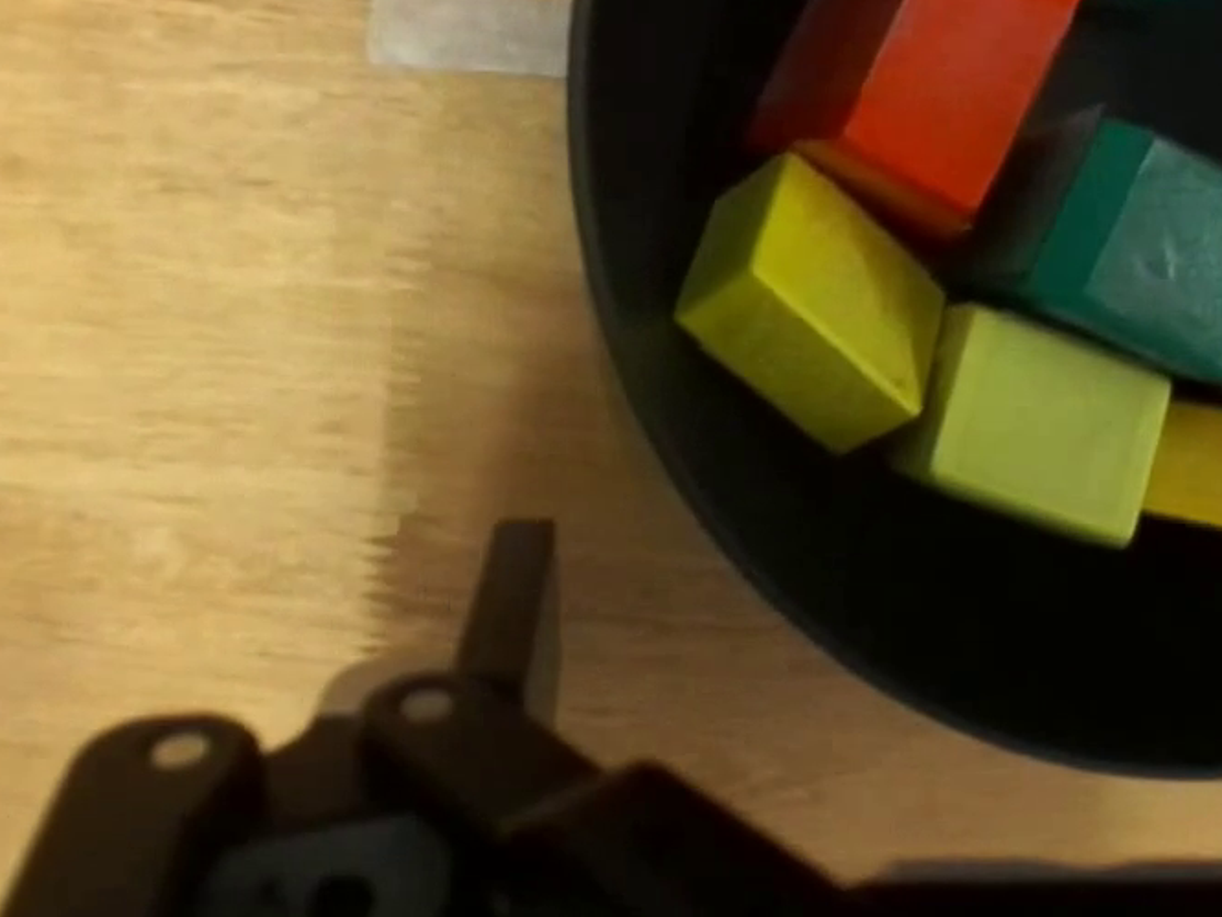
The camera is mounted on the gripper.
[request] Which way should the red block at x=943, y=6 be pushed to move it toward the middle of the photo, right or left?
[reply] left
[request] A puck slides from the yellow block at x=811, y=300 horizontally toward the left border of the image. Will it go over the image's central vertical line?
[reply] yes
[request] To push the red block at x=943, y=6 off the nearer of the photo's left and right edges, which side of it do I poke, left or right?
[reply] left
